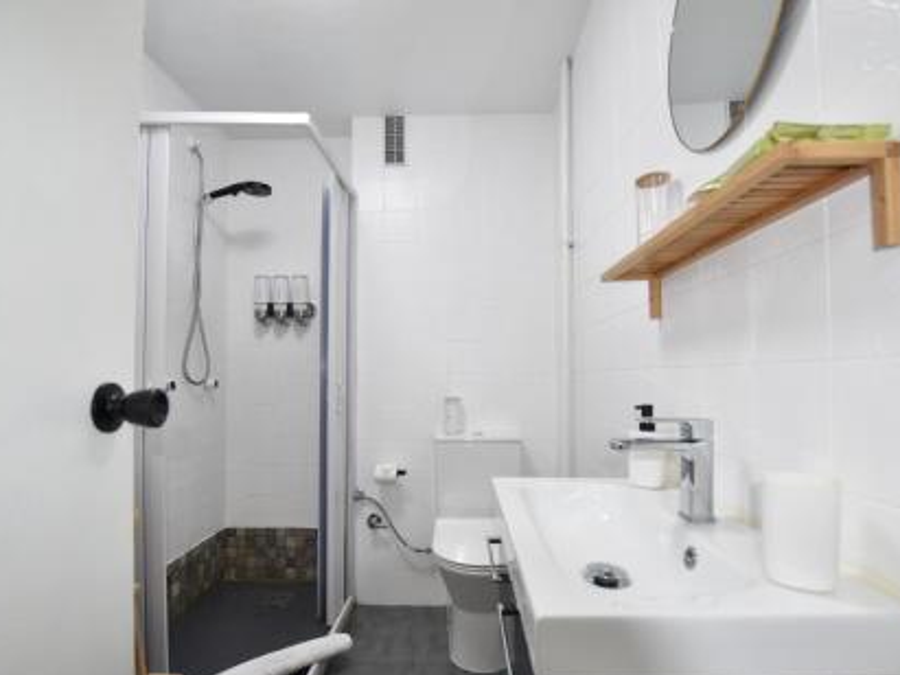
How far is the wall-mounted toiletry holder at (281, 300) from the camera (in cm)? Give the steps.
Endpoints: (253, 304), (316, 304)
True size ≈ 34.3 cm
Apparent size = 316 - 253 = 63 px
Focal length ≈ 430 px
Depth = focal length * true size / apparent size = 430 * 34.3 / 63 = 234.1 cm
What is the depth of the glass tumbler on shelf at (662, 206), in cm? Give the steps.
Endpoints: (645, 172), (645, 240)
True size ≈ 16.8 cm
Apparent size = 240 - 172 = 68 px
Depth = focal length * true size / apparent size = 430 * 16.8 / 68 = 106.2 cm
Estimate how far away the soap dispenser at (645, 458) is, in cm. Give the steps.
Endpoints: (647, 403), (649, 489)
True size ≈ 20.7 cm
Apparent size = sqrt((649 - 647)^2 + (489 - 403)^2) = 86 px
Depth = focal length * true size / apparent size = 430 * 20.7 / 86 = 103.5 cm
